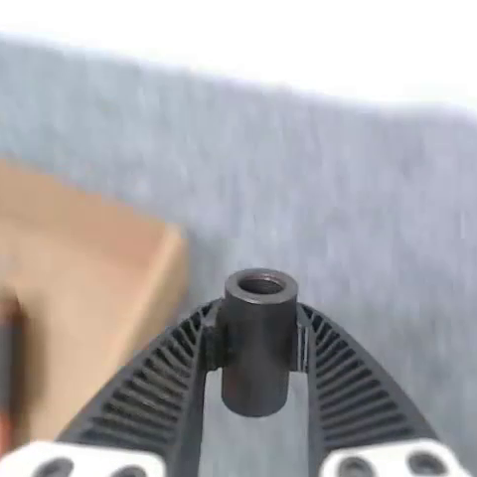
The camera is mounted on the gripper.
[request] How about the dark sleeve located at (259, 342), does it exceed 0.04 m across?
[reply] No.
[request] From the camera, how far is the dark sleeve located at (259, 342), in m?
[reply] About 0.108 m.
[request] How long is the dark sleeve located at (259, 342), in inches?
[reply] About 1.5 in.
